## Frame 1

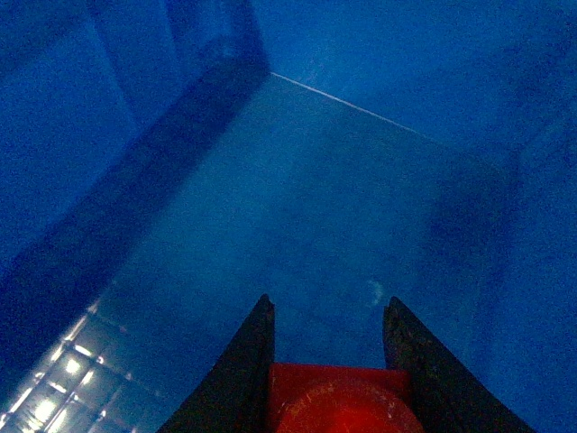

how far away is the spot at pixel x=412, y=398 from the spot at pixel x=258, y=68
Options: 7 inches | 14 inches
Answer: 14 inches
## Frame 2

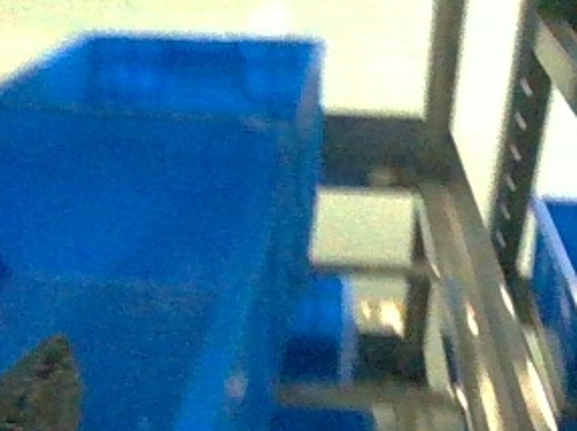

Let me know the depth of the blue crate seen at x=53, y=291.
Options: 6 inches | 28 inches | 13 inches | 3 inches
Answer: 28 inches
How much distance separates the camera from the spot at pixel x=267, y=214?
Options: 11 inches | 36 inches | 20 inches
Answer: 20 inches
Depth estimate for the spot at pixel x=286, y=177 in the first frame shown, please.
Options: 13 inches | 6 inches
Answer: 13 inches
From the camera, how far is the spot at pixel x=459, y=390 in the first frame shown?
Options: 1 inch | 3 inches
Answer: 3 inches
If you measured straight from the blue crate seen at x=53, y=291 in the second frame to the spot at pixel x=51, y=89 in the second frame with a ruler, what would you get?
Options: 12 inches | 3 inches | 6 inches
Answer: 12 inches
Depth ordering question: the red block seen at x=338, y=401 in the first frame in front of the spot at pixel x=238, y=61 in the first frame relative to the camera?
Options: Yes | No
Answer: Yes
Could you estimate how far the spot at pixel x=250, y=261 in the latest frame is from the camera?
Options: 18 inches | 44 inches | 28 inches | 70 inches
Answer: 18 inches
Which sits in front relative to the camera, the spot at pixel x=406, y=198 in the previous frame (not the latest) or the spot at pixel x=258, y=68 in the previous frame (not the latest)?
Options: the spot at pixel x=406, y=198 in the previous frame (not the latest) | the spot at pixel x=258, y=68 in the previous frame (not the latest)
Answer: the spot at pixel x=406, y=198 in the previous frame (not the latest)
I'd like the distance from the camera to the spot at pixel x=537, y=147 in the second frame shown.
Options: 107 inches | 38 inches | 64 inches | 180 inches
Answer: 38 inches
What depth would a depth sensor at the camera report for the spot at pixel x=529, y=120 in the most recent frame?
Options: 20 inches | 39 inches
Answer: 39 inches
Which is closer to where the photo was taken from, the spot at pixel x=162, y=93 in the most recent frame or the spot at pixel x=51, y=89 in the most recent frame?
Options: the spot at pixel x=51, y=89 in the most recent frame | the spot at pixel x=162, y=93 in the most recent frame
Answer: the spot at pixel x=51, y=89 in the most recent frame
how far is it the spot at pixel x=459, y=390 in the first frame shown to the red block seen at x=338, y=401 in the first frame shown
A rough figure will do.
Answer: 1 inch.
